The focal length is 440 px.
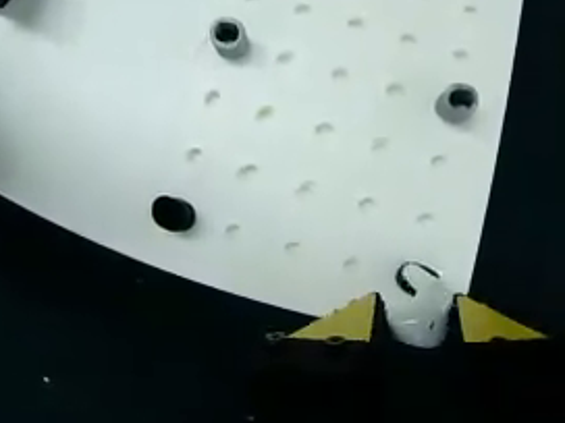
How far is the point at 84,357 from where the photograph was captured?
0.516 ft

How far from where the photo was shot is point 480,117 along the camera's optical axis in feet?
0.45

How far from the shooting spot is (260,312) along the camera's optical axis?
150 millimetres

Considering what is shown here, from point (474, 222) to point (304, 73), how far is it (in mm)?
77

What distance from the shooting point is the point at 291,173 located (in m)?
0.14

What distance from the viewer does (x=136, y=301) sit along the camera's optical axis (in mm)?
155

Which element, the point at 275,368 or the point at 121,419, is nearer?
the point at 275,368

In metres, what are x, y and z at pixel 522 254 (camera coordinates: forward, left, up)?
(0.143, -0.086, -0.018)

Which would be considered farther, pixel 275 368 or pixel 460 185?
pixel 460 185

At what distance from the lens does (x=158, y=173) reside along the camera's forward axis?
0.15 metres

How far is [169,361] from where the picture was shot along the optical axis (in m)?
0.15

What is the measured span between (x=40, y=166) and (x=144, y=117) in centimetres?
4.9

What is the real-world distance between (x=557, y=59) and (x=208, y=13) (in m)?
0.14

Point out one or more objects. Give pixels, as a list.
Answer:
- white earbud [414, 305]

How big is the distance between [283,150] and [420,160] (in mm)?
46

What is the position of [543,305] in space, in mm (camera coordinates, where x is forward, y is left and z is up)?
(142, -94, -40)

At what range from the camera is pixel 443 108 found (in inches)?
5.30

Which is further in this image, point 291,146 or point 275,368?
point 291,146
